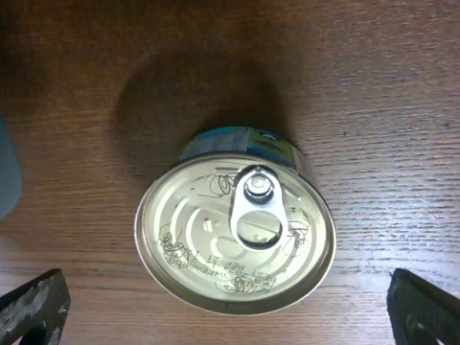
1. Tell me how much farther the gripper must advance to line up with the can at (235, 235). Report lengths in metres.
0.026m ahead.
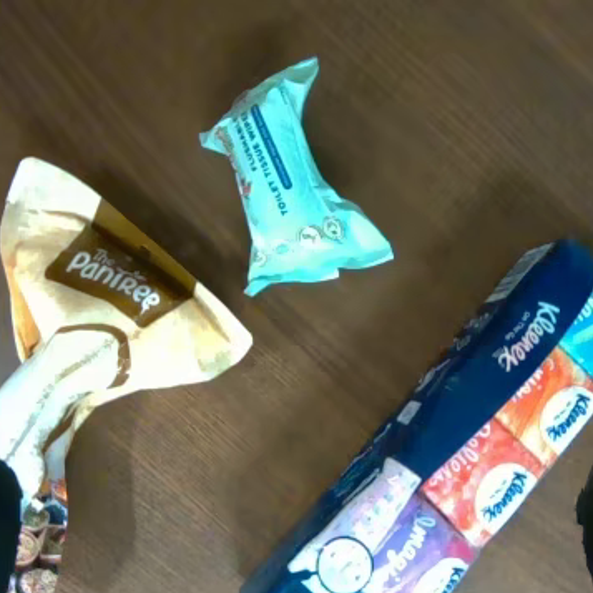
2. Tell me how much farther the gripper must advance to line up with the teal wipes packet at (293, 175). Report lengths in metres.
0.211m ahead.
